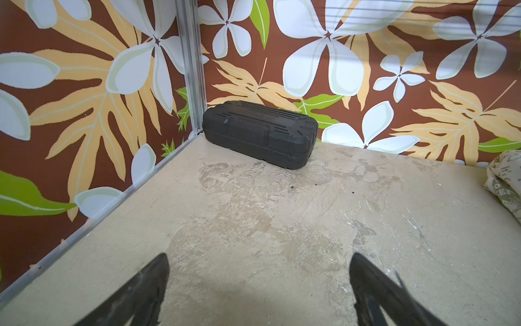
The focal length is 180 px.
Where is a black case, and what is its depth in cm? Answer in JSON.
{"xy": [273, 135], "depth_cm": 33.9}
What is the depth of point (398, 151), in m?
0.477
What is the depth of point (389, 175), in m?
0.366
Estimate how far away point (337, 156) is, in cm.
41.8
